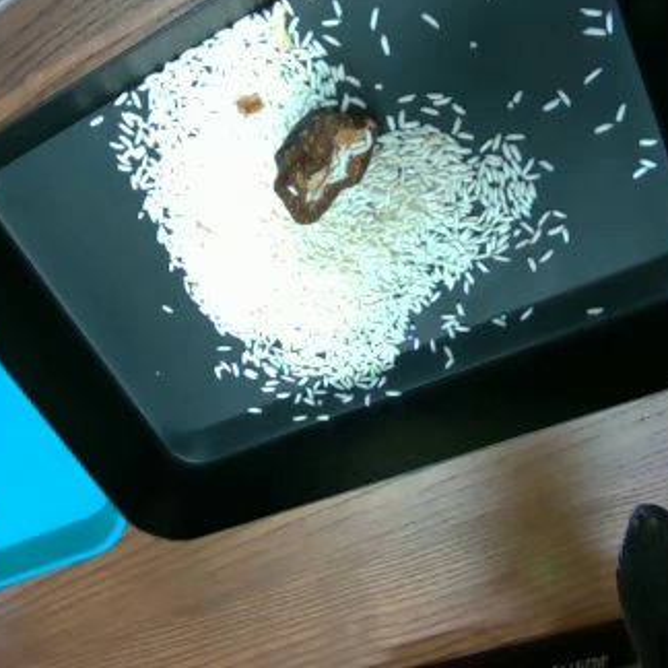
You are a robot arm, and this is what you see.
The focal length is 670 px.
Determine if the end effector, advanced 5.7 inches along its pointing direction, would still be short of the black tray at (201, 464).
yes
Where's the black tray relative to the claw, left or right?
left
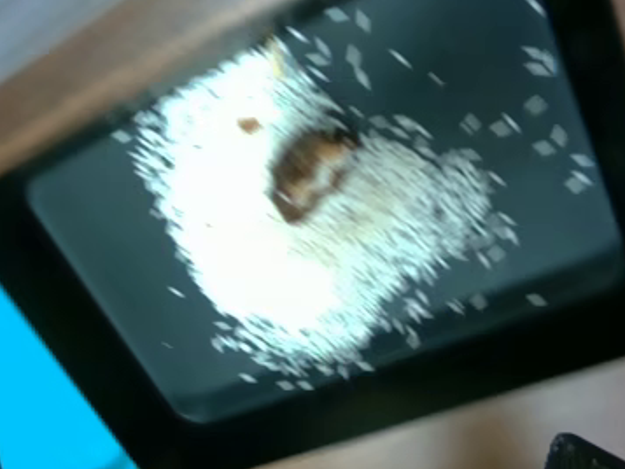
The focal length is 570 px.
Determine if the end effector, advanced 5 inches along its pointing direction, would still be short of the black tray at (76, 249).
yes
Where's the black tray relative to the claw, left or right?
left
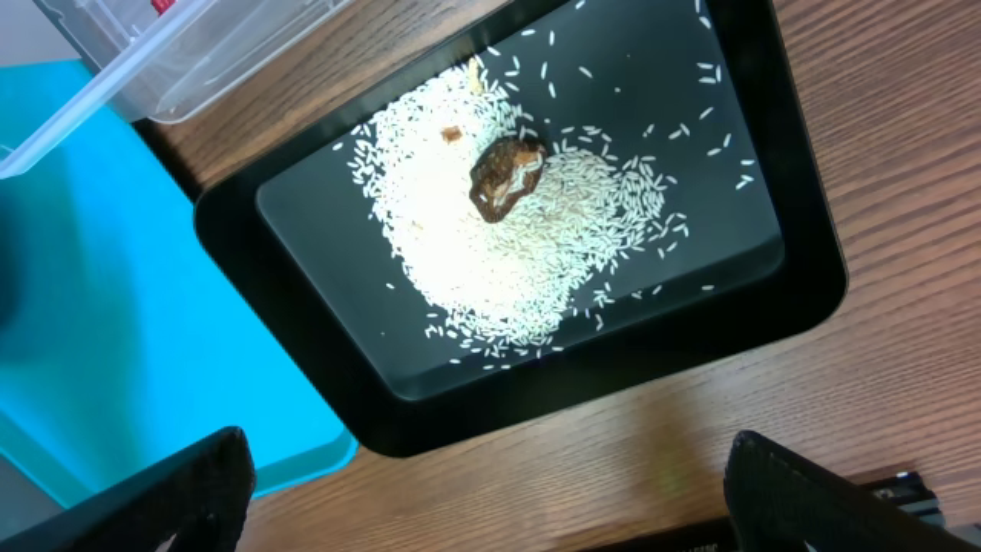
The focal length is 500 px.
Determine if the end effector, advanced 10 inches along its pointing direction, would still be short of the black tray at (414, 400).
no
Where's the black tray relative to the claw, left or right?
left
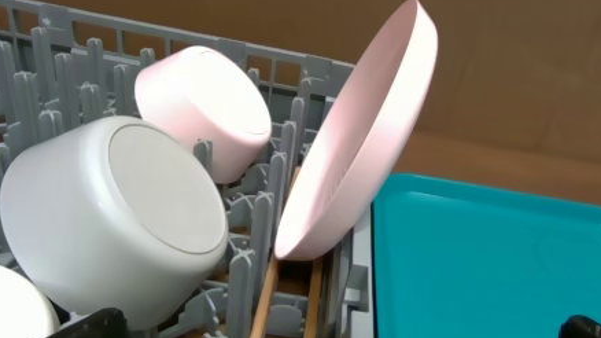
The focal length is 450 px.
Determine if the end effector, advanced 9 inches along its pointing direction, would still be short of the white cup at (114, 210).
no
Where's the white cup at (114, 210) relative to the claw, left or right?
left
